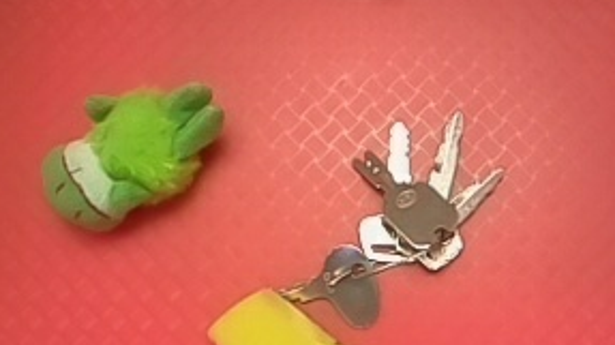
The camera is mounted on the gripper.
Prompt: How far back from the lens is the green animal? I need it in centimetres. Number only.
Response: 26.3

Prompt: How wide does the hand have to open to take the green animal? I need it in centimetres. Number only.
Response: 4.5

Prompt: Can u tell how long the green animal is
I need it in centimetres. Number only.
Response: 7.1

